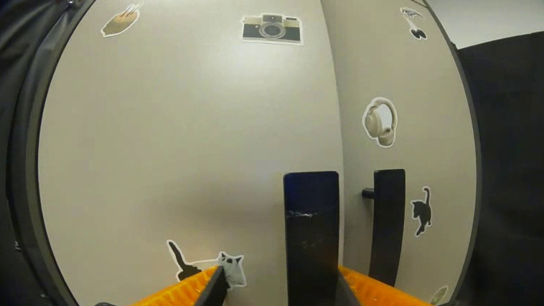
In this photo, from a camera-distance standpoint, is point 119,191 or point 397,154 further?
point 397,154

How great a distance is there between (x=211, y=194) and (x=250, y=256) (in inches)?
2.22

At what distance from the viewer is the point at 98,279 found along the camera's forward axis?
0.125m

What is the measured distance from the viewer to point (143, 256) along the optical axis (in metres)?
0.135

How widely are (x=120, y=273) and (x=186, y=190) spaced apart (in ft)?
0.341

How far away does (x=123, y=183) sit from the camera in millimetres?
140

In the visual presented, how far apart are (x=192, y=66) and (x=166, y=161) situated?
0.083 meters

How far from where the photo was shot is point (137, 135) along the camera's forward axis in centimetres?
14.5

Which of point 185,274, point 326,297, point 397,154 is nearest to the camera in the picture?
point 326,297

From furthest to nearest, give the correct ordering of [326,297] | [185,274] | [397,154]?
[397,154]
[185,274]
[326,297]

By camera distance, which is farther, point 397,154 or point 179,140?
point 397,154

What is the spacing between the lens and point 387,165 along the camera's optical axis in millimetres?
178

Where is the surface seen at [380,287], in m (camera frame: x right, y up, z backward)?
(0.059, -0.083, -0.095)

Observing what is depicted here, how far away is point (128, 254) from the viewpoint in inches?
5.25

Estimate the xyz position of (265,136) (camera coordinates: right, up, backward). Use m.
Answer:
(-0.005, 0.013, -0.155)

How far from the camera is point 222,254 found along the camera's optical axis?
14.2 cm

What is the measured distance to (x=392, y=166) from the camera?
17.9 centimetres

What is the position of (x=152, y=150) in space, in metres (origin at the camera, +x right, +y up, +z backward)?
(-0.084, 0.004, -0.146)

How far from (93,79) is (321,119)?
0.196 m

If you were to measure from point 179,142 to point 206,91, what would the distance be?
4.6 cm

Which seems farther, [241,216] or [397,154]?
[397,154]

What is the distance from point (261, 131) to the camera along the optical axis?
0.510ft

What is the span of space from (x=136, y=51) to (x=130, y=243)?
17.5 centimetres
